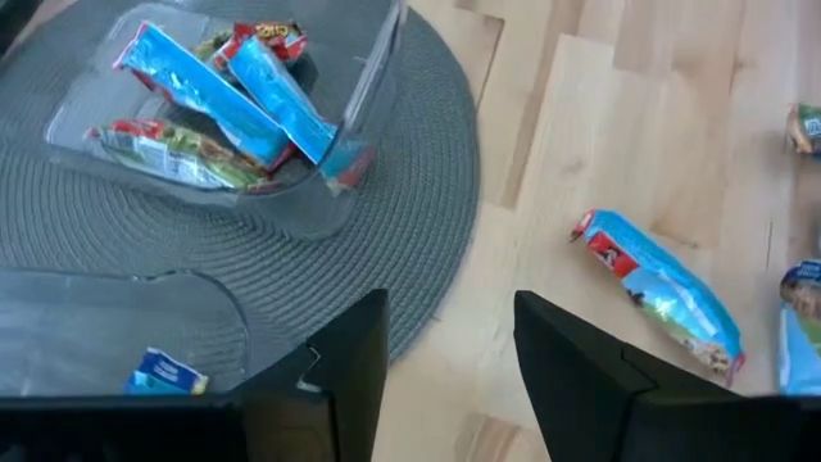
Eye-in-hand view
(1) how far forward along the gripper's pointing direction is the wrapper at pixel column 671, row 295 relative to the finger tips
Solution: 116 millimetres.
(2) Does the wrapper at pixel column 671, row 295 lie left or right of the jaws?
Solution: Right.
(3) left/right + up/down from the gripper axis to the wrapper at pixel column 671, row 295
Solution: Right by 139 millimetres; down by 59 millimetres.
